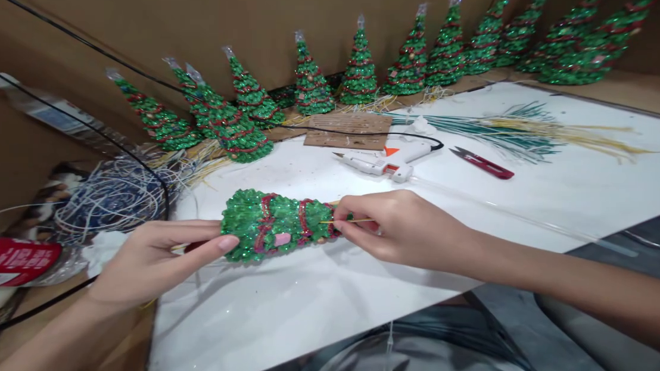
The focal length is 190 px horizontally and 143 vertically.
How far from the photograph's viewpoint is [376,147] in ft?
1.146

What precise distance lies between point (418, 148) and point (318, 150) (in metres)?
0.179

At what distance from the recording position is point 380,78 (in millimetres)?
500

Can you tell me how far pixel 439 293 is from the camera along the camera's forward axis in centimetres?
18.3

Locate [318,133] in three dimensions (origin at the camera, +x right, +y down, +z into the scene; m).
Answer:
(-0.024, -0.146, 0.395)

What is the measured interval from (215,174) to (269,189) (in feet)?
0.447

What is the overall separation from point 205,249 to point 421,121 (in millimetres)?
410

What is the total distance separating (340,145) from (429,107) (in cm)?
25.4

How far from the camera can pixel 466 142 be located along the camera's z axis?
1.078 ft

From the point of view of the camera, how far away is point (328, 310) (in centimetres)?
18.5

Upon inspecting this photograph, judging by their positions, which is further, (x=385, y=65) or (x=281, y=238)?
(x=385, y=65)

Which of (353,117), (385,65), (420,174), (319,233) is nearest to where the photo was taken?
(319,233)

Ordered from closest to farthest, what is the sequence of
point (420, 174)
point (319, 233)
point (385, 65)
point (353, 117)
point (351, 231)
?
point (351, 231) < point (319, 233) < point (420, 174) < point (353, 117) < point (385, 65)

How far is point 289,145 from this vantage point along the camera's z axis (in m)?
0.399

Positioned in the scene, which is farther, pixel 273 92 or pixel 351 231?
pixel 273 92

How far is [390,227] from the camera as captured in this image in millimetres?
135

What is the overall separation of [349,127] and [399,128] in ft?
0.336

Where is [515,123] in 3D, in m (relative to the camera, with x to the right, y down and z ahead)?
(0.315, -0.141, 0.326)

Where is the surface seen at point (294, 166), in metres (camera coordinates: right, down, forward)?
(-0.068, -0.046, 0.349)

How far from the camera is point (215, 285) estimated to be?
215 millimetres

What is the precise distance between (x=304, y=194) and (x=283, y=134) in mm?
231

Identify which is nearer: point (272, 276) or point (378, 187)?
point (272, 276)

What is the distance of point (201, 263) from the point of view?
0.471 feet
